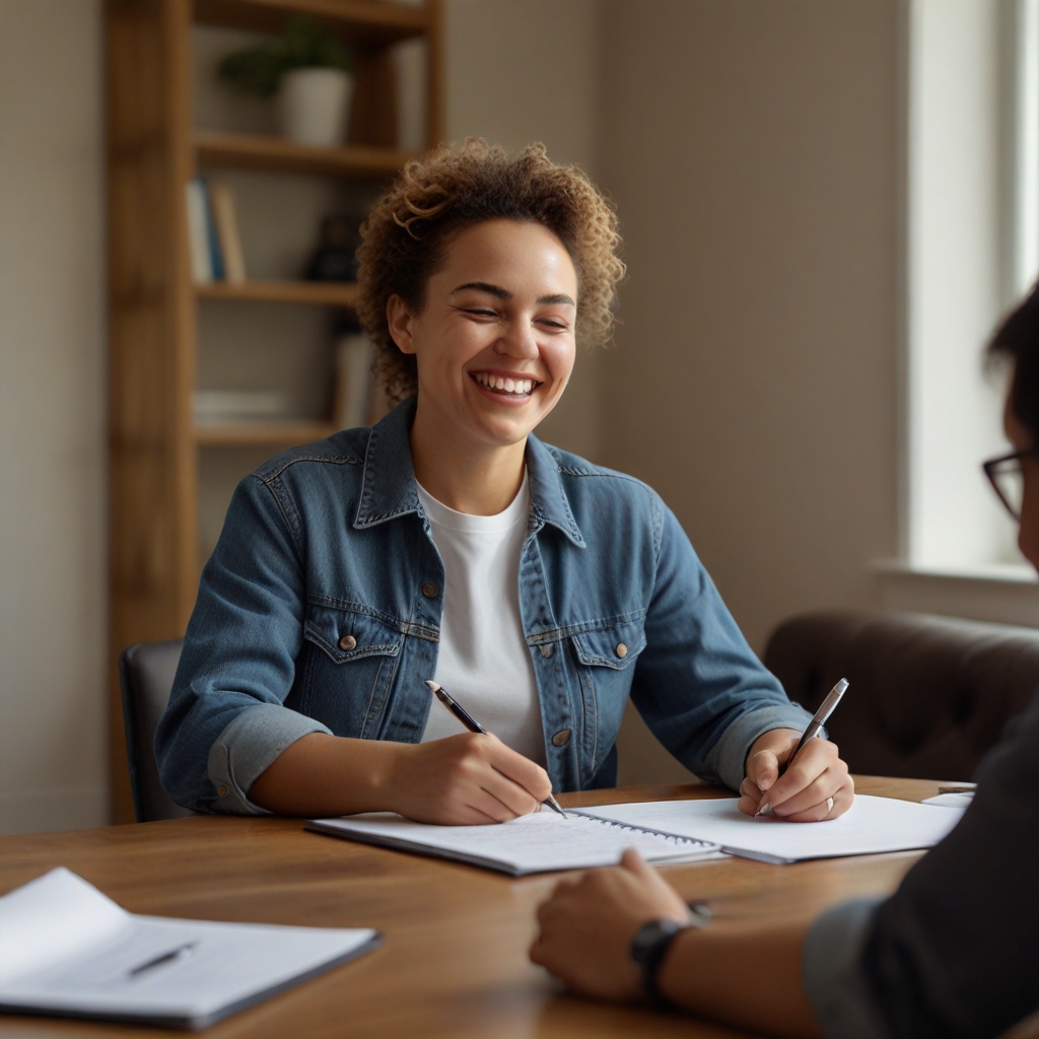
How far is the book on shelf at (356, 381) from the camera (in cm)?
344.3
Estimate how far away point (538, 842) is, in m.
1.143
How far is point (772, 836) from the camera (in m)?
1.236
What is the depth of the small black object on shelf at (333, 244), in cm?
348.0
